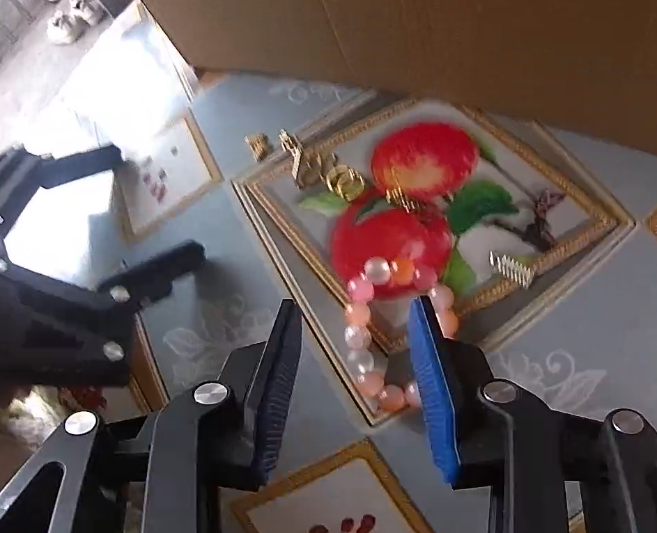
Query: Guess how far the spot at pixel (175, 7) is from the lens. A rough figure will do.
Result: 205 millimetres from the camera.
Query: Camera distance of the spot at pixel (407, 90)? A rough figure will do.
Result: 209 millimetres, roughly.
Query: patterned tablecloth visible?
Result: yes
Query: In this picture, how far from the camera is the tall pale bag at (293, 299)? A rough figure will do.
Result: I can't see the tall pale bag here.
